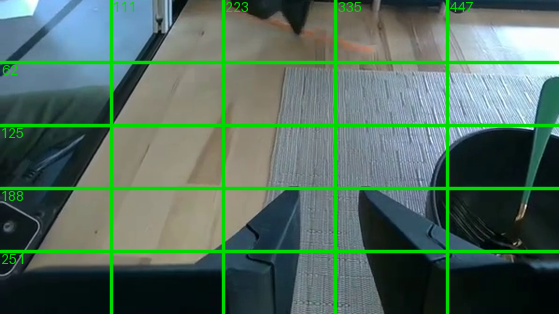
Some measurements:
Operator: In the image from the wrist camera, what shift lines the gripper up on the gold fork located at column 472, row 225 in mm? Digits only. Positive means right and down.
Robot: 119, 83
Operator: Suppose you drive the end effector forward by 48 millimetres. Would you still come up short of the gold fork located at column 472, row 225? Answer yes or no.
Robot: yes
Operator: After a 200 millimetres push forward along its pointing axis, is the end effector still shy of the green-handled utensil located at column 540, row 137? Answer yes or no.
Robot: no
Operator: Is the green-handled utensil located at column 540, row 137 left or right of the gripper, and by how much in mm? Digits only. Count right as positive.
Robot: 161
